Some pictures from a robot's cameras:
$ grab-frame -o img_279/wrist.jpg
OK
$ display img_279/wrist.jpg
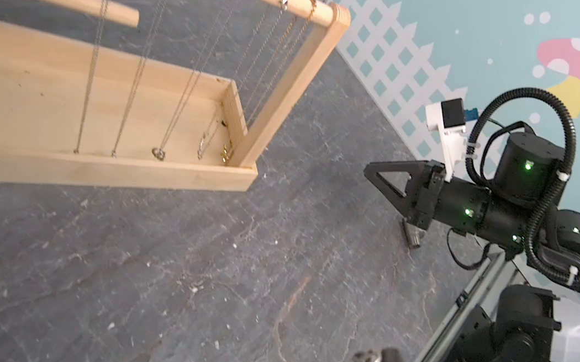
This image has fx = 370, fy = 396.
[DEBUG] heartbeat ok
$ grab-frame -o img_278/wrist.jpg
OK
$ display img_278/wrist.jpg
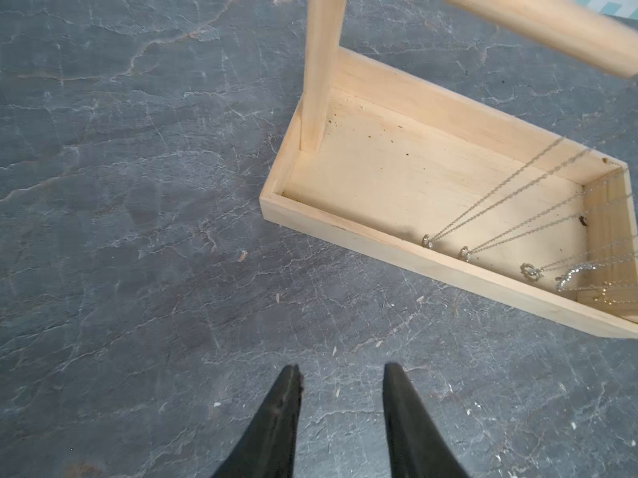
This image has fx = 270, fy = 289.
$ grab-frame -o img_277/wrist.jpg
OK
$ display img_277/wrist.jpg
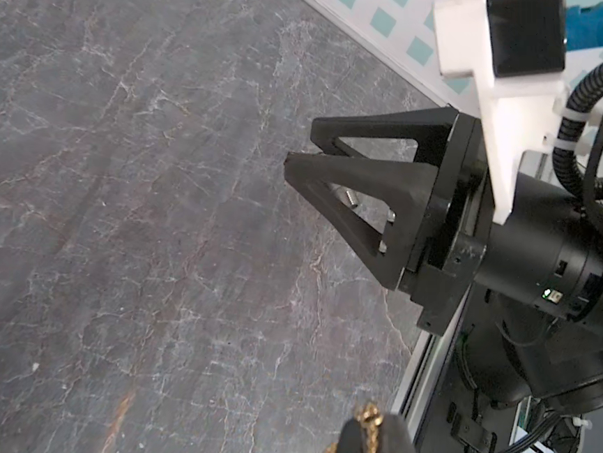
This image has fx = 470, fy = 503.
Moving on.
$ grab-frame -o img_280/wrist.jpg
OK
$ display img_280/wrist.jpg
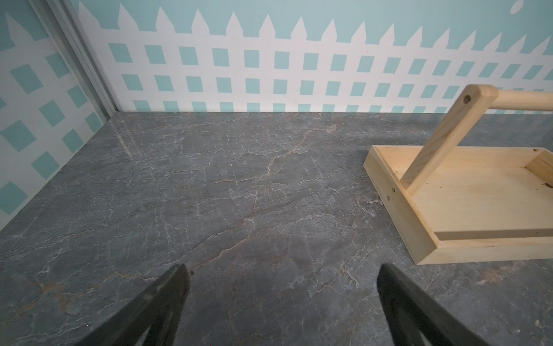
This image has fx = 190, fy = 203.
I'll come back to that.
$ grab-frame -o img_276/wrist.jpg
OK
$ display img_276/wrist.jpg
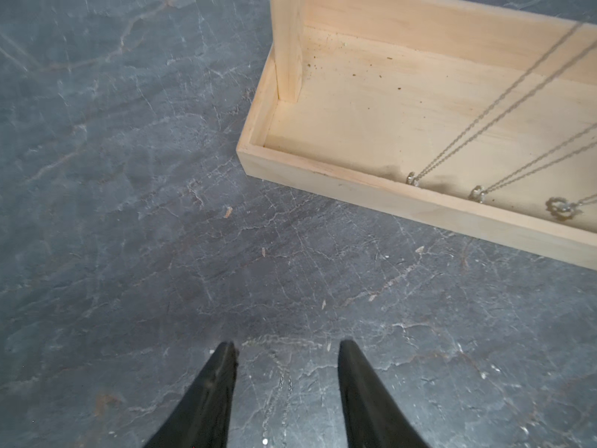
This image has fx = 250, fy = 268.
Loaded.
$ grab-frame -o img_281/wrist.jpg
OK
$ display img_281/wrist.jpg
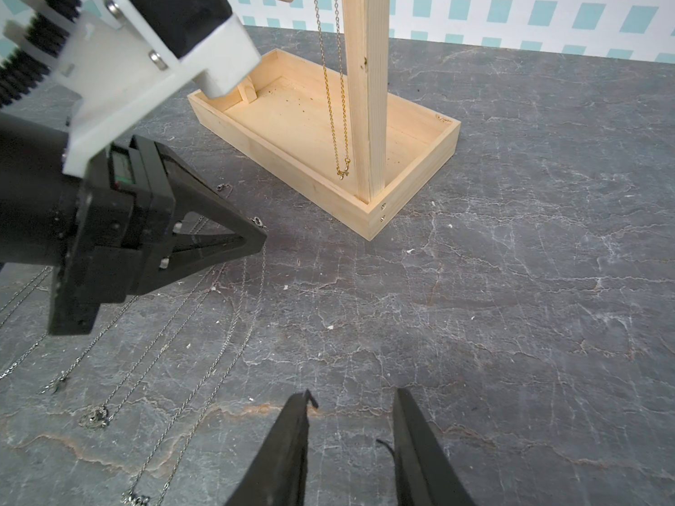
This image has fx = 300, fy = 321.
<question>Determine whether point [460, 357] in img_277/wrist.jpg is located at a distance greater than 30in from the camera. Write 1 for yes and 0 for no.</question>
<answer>0</answer>
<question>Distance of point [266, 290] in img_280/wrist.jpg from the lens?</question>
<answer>7.1in.</answer>
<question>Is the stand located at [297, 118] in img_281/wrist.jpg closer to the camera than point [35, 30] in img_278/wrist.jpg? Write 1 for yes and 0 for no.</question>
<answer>0</answer>
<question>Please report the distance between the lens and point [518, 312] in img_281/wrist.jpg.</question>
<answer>9.1in.</answer>
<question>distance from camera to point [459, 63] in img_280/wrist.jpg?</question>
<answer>16.9in.</answer>
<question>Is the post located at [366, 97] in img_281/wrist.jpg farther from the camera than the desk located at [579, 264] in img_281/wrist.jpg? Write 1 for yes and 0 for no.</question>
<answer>0</answer>
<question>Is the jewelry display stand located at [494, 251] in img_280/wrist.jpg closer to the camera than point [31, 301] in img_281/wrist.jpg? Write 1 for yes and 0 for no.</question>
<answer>1</answer>
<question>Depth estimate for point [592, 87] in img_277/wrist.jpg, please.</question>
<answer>6.1in.</answer>
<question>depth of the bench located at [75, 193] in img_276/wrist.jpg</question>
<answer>7.3in.</answer>
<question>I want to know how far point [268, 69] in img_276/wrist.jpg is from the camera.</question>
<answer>6.7in.</answer>
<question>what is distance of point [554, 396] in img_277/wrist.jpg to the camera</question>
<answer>11.3in.</answer>
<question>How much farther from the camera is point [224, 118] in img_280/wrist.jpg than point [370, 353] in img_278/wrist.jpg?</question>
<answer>7.7in.</answer>
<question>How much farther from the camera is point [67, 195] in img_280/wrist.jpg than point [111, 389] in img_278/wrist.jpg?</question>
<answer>2.6in.</answer>
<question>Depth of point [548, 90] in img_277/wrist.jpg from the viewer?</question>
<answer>6.3in.</answer>
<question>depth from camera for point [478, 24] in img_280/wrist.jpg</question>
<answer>15.1in.</answer>
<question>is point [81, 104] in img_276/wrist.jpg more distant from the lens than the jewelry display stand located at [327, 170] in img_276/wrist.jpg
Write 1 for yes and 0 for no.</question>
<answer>1</answer>
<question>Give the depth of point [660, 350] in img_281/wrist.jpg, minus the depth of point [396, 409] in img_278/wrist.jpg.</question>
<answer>5.3in.</answer>
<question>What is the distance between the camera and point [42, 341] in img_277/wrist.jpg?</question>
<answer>12.7in.</answer>
